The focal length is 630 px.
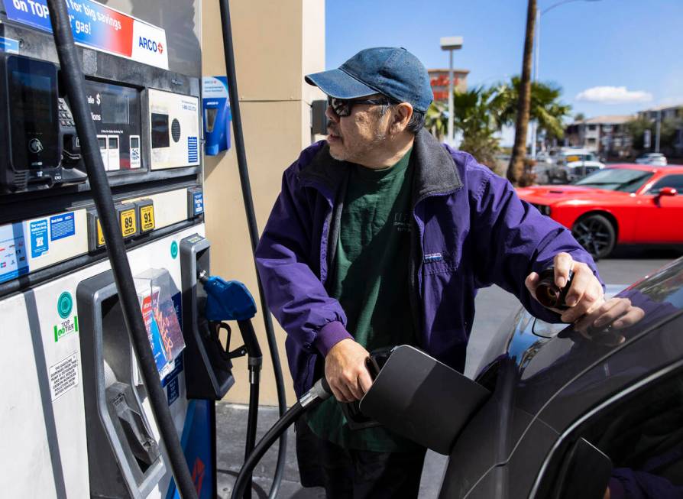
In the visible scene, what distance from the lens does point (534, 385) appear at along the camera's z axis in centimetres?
138

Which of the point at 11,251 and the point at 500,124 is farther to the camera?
the point at 500,124

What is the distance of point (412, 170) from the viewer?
1905 mm

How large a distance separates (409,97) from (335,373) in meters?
0.83

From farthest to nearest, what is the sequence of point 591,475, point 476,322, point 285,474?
point 476,322 > point 285,474 > point 591,475

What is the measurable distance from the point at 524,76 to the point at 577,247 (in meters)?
16.1

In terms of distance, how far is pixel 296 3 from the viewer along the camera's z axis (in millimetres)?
3133

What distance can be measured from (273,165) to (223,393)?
146 centimetres

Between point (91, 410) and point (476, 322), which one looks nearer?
point (91, 410)

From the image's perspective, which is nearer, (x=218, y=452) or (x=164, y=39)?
(x=164, y=39)

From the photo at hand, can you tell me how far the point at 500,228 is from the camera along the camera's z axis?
178 centimetres

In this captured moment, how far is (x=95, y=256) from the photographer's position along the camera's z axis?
4.96 ft

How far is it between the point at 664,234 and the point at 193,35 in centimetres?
878

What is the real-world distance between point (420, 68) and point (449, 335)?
2.62 ft

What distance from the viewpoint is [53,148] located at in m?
1.27

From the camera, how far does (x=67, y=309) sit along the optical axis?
1408 millimetres

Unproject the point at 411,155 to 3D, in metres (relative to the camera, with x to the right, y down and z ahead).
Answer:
(0.22, -0.29, 1.93)

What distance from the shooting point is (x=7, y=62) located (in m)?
1.14

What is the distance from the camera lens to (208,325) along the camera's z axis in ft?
7.14

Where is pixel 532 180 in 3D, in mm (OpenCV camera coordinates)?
(5666, -2036, 18531)

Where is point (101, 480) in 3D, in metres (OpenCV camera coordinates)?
(-0.59, 0.57, 1.55)

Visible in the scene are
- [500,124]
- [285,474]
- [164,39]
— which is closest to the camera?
[164,39]

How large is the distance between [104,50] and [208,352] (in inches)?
41.9
